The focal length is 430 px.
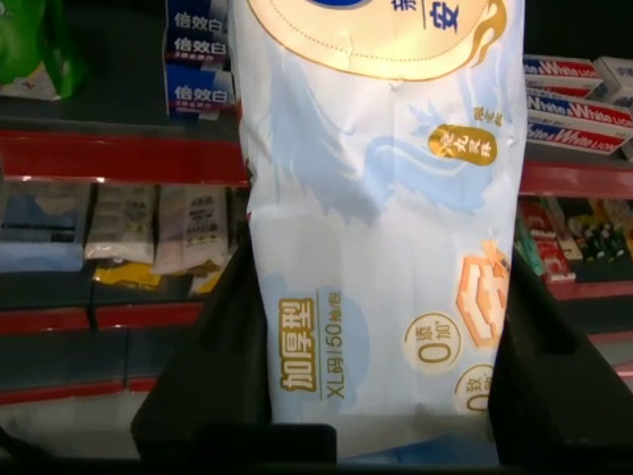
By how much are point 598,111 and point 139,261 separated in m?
0.660

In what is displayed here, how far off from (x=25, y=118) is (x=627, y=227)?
1.185 meters

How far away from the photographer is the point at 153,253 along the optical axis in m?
0.708

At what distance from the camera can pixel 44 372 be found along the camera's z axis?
3.228ft

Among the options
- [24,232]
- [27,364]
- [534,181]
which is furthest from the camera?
[27,364]

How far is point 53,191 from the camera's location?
2.316 feet

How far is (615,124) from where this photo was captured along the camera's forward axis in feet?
1.485

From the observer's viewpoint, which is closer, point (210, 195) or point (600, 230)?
point (210, 195)

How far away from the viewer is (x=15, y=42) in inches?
11.30

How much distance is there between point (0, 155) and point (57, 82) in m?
0.068

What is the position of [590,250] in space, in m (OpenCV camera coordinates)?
(0.619, 0.029, 0.960)

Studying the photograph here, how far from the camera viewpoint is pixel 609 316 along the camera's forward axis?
1.302m

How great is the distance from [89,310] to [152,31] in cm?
46.8

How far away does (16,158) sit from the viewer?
33.4 cm

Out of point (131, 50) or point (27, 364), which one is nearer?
point (131, 50)

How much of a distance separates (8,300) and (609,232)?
3.954 feet

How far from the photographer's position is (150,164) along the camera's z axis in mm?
359

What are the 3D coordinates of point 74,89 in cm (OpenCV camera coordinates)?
(-19.2, -11.7, 35.0)

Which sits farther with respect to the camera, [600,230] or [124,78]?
[600,230]

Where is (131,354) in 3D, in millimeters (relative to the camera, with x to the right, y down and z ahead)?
(-436, 275, 1028)

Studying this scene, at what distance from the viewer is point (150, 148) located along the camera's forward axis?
351 millimetres

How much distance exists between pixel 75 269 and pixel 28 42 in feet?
1.569

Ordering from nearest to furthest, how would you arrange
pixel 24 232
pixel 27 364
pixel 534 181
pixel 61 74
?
1. pixel 61 74
2. pixel 534 181
3. pixel 24 232
4. pixel 27 364
